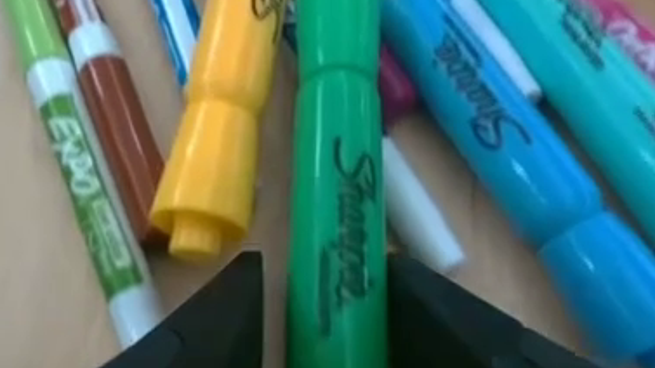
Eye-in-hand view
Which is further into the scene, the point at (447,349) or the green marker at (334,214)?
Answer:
green marker at (334,214)
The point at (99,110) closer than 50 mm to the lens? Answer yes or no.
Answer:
No
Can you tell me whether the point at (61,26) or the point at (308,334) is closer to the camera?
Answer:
point at (308,334)
